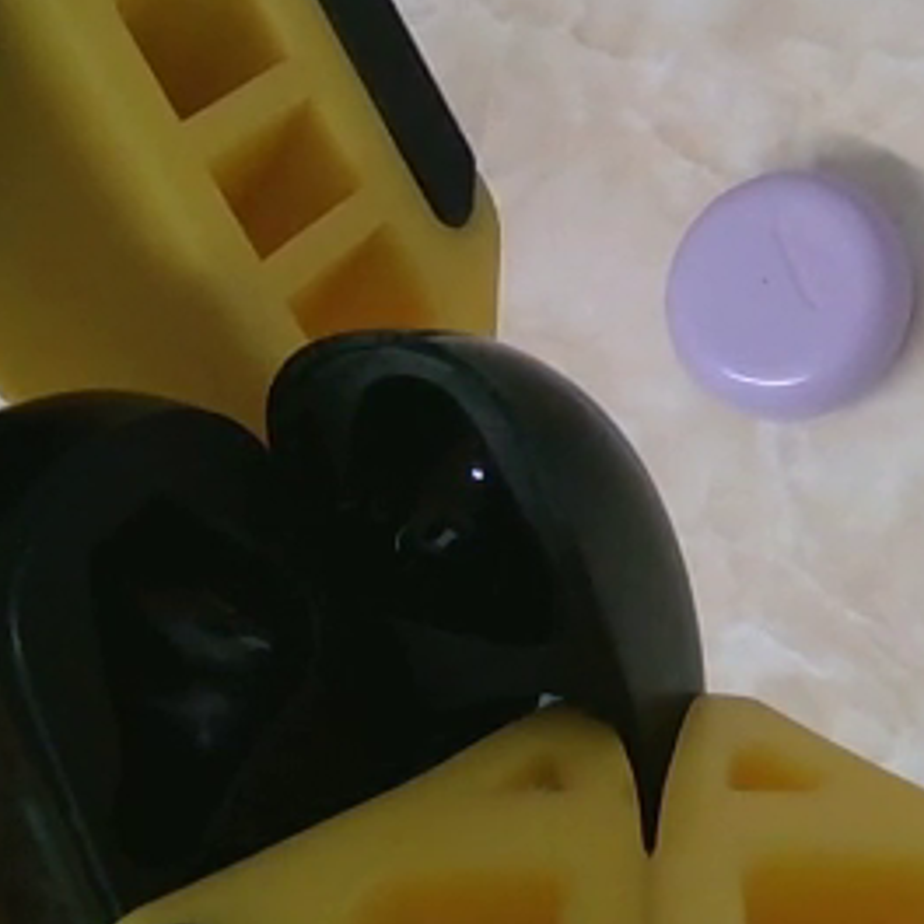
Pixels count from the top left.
Prompt: Can you tell how far the purple round case located at (792, 292) is from the camera (centimetres)? Just the number.
Response: 26.2

Prompt: how wide the purple round case located at (792, 292) is (centimetres)? Just the number.
Response: 4.9

